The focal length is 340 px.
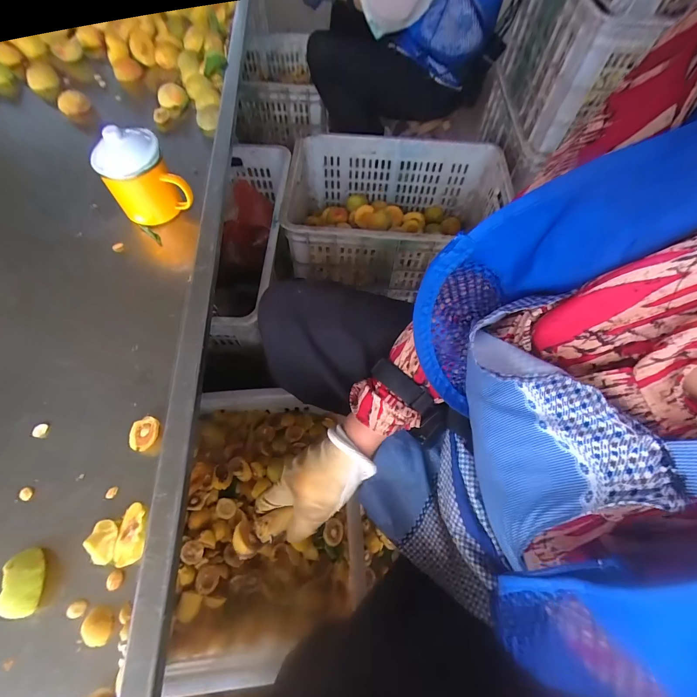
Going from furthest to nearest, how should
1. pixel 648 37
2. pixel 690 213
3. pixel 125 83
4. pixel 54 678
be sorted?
pixel 125 83 > pixel 648 37 > pixel 54 678 > pixel 690 213

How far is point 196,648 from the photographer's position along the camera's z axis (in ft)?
1.434

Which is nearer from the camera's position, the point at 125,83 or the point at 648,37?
the point at 648,37

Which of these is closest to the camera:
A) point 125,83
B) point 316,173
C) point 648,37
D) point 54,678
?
point 54,678

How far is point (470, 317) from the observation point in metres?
0.317

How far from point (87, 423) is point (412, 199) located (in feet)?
3.236

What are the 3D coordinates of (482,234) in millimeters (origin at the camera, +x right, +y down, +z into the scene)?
(89, -75, 227)

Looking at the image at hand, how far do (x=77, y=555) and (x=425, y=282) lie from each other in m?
0.423

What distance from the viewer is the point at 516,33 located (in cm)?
94.0

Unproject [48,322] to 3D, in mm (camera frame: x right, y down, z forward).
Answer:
(-396, -35, 452)

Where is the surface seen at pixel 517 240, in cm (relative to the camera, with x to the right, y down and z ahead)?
(10.5, -6.7, 21.3)

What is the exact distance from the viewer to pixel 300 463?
1.172 feet

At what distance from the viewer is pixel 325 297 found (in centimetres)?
41.2

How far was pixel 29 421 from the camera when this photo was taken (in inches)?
15.67

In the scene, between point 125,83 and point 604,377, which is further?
point 125,83

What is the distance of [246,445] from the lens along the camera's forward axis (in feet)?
1.893

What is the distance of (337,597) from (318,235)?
0.653 meters

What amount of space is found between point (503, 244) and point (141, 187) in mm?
534

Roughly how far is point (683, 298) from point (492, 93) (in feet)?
4.160

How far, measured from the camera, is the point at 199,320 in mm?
402

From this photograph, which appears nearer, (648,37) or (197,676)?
(197,676)

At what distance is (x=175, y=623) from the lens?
444mm

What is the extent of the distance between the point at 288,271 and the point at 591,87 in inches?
29.93
